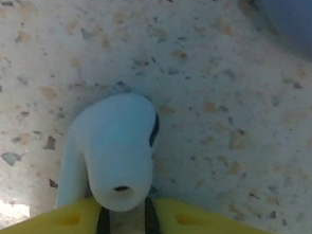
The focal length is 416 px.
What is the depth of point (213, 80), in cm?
8.7
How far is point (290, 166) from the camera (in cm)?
8.9
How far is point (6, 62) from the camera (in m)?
0.089
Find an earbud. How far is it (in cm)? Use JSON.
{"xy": [113, 145], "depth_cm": 7.7}
